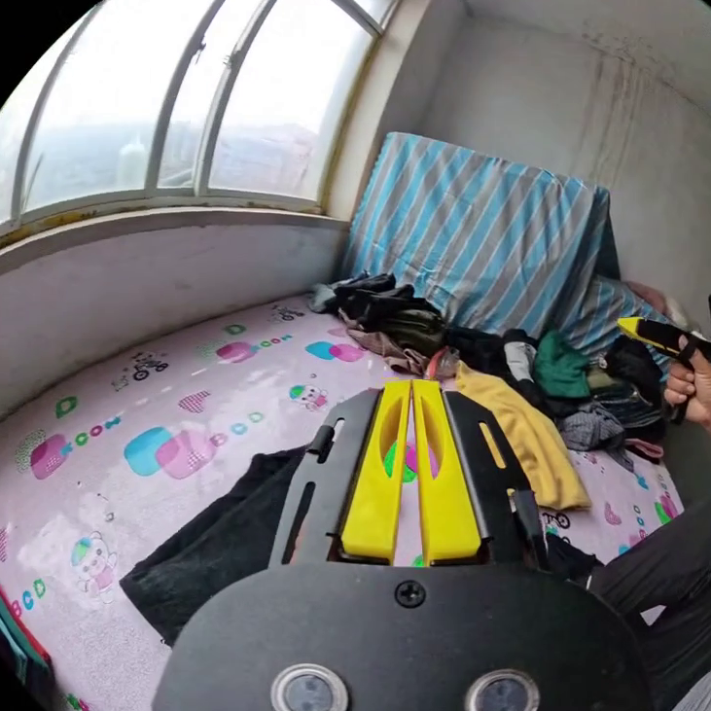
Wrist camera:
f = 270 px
Camera-to-spot at pixel [337, 464] range? No need to be exact.
Answer: 8cm
Can you tell how far the spot at pixel [335, 392] is from the camera? No need to be exact.
Answer: 93cm
farther from camera: the spot at pixel [524, 442] than the spot at pixel [184, 305]?
Answer: no
Tell me if the spot at pixel [585, 408] is beyond 200cm from the camera.
Answer: no
From this vantage point, how far off is the spot at pixel [252, 328]? No need to be exact.
Answer: 123cm
how far away is the spot at pixel [524, 442] from the spot at pixel [447, 326]
No need to be exact.
Answer: 80cm
What's the range from the camera to the spot at pixel [447, 326]? No need to be exact.
Answer: 137cm
